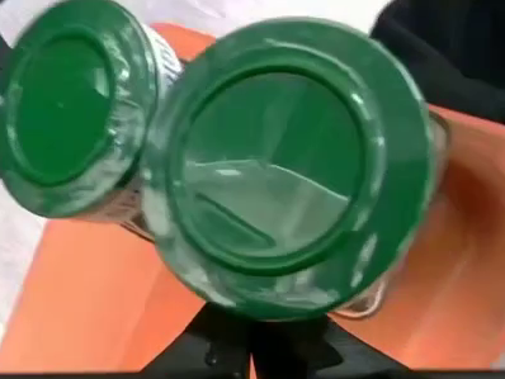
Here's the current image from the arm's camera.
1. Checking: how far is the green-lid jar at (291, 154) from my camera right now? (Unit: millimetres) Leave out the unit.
64
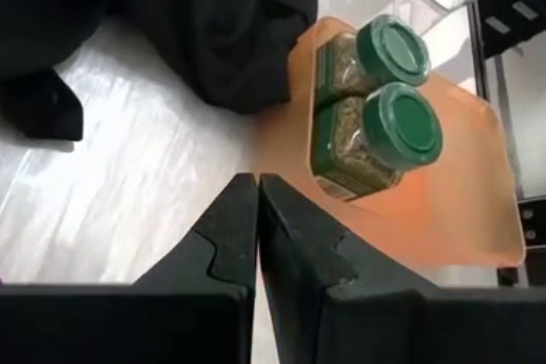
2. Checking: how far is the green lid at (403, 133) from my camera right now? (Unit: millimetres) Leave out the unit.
221
